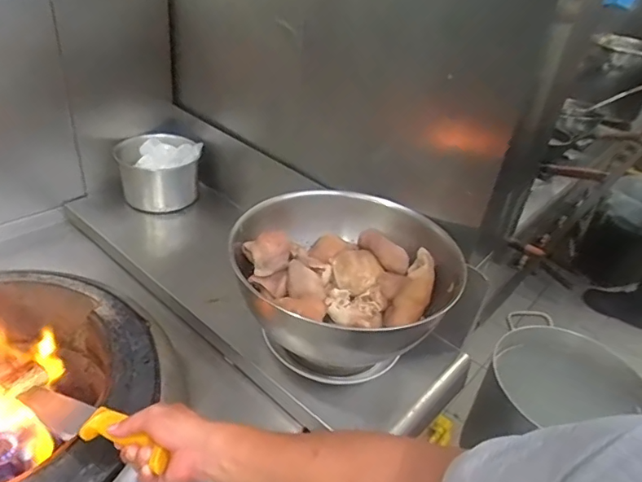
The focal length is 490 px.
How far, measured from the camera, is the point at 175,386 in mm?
806

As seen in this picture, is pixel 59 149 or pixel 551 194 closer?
pixel 59 149

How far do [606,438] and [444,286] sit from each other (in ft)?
1.84

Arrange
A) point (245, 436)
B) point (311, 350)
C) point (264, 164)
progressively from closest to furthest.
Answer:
point (245, 436) < point (311, 350) < point (264, 164)

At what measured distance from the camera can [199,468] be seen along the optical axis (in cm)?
51.7

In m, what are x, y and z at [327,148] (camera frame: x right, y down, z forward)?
(0.015, -0.200, 1.058)

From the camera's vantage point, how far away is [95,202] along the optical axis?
3.995ft

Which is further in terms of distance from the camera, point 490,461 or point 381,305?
point 381,305

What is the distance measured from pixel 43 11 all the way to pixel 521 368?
129.1 cm

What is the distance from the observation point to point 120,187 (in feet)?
3.92

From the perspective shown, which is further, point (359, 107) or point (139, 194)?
point (139, 194)

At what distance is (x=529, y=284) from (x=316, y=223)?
160.2 centimetres

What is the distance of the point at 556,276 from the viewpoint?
217.7cm

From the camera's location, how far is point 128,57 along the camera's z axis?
1182 mm

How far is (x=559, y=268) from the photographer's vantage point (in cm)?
215.8

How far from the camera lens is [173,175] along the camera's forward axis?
118.6cm

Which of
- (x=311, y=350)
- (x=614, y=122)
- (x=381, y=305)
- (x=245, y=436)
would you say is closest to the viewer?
(x=245, y=436)

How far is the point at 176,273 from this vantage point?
1.21 metres

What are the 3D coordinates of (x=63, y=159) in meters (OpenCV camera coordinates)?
(-0.619, -0.197, 1.173)

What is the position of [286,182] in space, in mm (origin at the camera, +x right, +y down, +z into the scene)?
(-79, -132, 1111)

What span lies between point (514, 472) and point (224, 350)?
0.67 m

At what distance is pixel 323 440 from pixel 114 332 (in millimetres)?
425

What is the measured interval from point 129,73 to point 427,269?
886 mm
